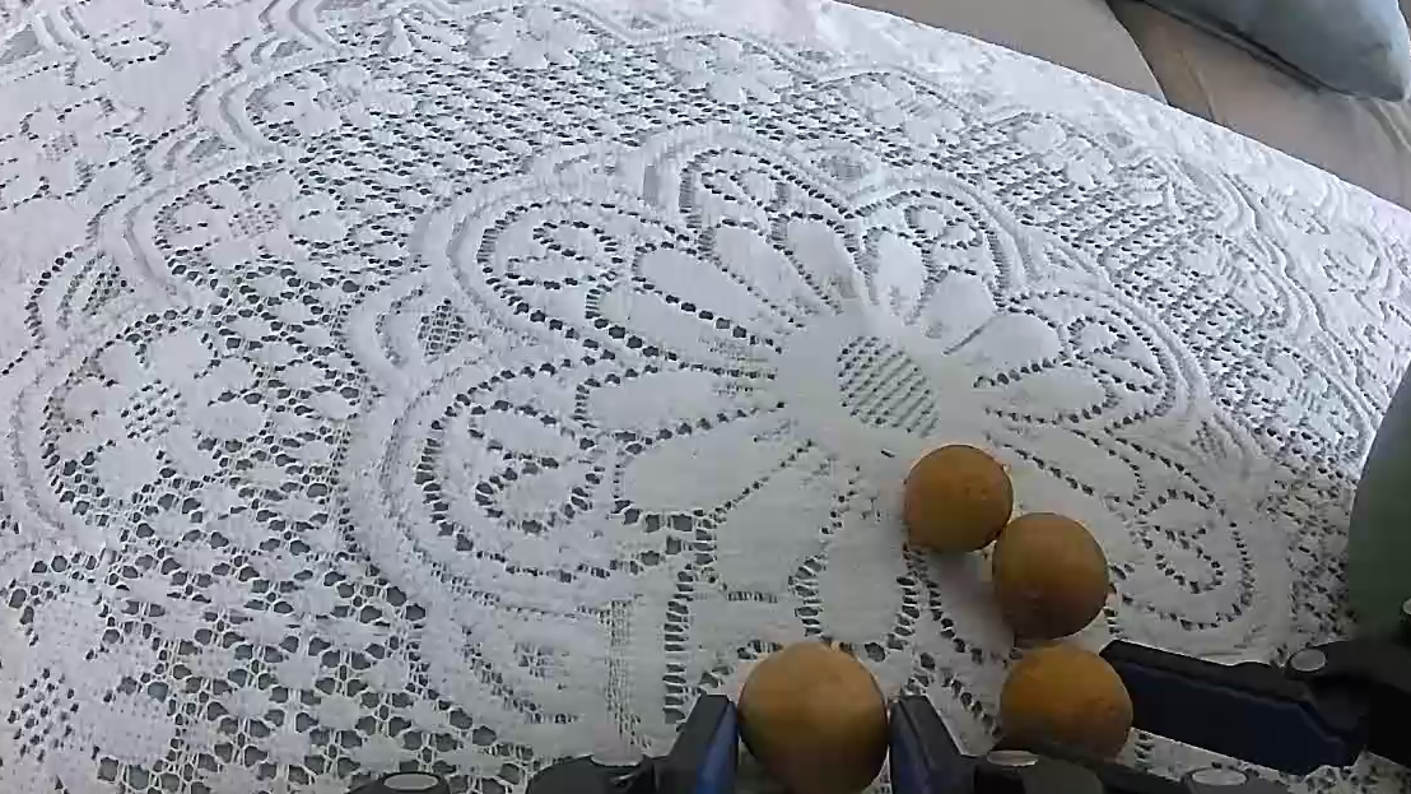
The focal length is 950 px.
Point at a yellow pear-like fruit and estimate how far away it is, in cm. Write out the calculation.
Pixel: (815, 721)
Endpoints: (762, 662), (873, 780)
Size in pixels = √((873 - 762)² + (780 - 662)²) = 162 px
True size ≈ 2.6 cm
Distance = focal length × true size / size in pixels = 950 × 2.6 / 162 = 15.2 cm
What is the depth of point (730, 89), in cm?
33.1
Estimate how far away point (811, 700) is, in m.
0.148
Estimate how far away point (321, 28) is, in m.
0.288
